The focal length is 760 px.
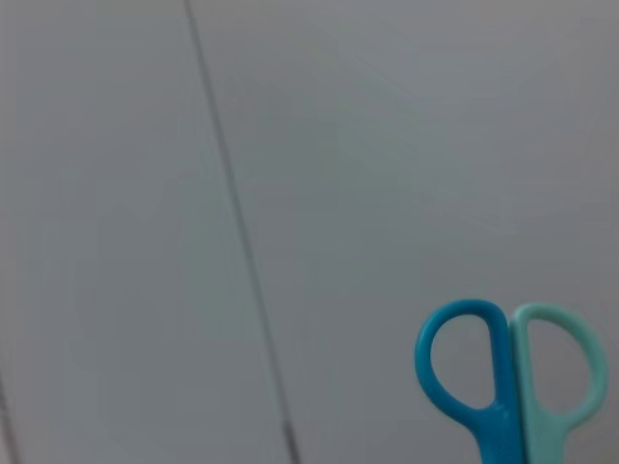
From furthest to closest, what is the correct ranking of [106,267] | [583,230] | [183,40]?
[106,267] > [183,40] > [583,230]

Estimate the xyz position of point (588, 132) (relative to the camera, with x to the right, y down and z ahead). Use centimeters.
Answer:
(11.8, -4.2, 31.8)

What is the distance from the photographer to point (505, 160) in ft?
1.132

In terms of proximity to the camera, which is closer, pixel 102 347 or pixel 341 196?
pixel 341 196

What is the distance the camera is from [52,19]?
598mm

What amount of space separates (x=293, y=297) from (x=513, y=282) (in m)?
0.148

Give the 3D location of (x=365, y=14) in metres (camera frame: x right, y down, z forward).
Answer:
(0.028, -0.110, 0.386)

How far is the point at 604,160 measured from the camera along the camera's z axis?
0.315 meters

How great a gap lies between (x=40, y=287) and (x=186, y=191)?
237 millimetres

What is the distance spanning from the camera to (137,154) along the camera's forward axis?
0.545m

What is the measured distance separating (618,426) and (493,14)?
0.191m

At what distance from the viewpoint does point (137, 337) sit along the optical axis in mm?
582

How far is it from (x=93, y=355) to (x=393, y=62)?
38.2 centimetres

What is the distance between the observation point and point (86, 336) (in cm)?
63.6

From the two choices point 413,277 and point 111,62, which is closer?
point 413,277

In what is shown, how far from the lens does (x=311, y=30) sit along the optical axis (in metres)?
0.413

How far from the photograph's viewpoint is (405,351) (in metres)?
0.399

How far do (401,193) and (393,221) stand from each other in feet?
0.055

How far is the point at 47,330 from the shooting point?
0.681 m

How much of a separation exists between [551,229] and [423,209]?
0.221 ft

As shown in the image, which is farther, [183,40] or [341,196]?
[183,40]

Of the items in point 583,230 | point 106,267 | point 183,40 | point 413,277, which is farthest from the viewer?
point 106,267

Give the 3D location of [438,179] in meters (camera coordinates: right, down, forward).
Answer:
(0.063, -0.026, 0.369)
